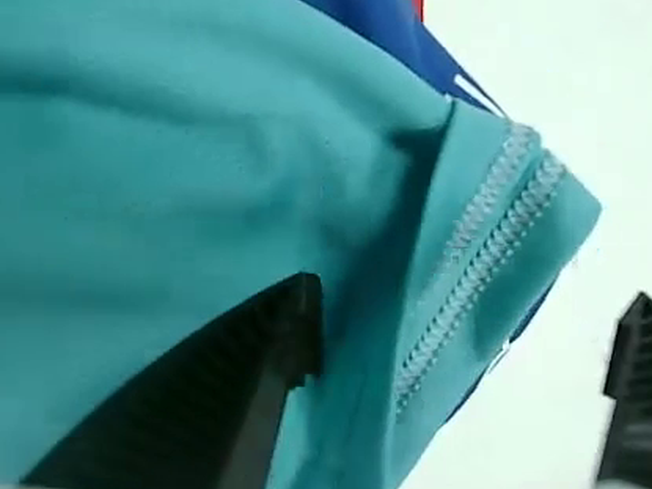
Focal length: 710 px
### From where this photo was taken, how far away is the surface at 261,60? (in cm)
16.0 centimetres

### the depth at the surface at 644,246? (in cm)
26.5 centimetres

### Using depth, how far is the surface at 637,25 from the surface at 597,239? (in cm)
7.9 centimetres

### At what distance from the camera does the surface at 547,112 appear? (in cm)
24.8 centimetres

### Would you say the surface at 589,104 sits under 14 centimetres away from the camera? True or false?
false

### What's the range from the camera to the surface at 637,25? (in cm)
25.0 centimetres

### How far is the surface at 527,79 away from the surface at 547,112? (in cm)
1.4 centimetres

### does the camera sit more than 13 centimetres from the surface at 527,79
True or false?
true

